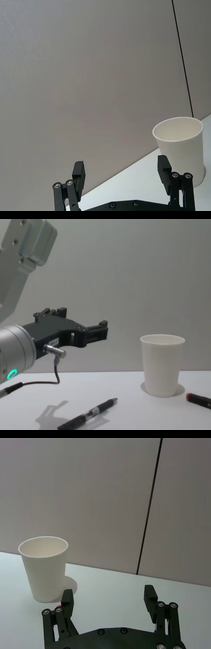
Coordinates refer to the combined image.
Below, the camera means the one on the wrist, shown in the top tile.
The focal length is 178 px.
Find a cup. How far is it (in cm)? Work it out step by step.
Pixel: (178, 146)
Opposite edges: (161, 153), (203, 151)
Size in the image = √((203 − 161)² + (153 − 151)²) = 42 px
True size ≈ 7.2 cm
Distance = focal length × true size ÷ size in the image = 178 × 7.2 ÷ 42 = 30.5 cm
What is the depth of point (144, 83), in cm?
42.7
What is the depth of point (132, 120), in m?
0.42
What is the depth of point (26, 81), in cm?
31.0
